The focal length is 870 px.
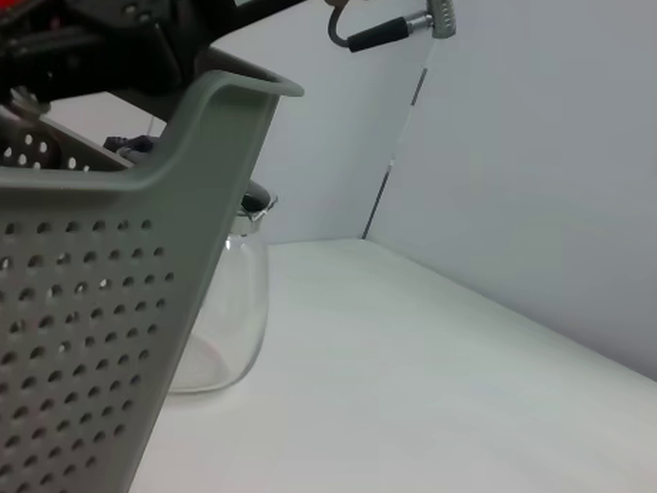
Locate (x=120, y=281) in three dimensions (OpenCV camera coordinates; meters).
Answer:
(-0.067, 0.011, 0.286)

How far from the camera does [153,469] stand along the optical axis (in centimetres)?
42.0

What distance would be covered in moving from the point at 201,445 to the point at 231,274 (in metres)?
0.093

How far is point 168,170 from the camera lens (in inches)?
10.57

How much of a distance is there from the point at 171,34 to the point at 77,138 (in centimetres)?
12.1

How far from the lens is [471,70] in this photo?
952 millimetres

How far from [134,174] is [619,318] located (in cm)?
73.0

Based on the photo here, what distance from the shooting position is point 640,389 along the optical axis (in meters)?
0.811

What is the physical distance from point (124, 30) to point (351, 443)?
293 millimetres

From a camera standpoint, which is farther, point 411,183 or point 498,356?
point 411,183

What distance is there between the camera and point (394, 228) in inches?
39.26

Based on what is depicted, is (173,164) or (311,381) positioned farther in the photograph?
(311,381)

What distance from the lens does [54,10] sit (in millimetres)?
323

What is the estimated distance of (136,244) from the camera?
284 millimetres

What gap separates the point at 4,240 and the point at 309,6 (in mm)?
557

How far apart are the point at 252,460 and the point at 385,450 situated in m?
0.096

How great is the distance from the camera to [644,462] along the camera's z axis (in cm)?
64.1

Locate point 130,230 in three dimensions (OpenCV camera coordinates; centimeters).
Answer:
(-6.3, -0.5, 27.9)

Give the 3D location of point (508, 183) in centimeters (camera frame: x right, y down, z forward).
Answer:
(19.6, -6.9, 93.6)

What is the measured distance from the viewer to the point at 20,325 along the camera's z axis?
260mm

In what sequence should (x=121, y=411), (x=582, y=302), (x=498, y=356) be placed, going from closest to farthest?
(x=121, y=411) < (x=498, y=356) < (x=582, y=302)

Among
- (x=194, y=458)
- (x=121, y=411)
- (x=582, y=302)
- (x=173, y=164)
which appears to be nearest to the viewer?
(x=173, y=164)

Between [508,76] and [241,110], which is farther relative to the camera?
[508,76]
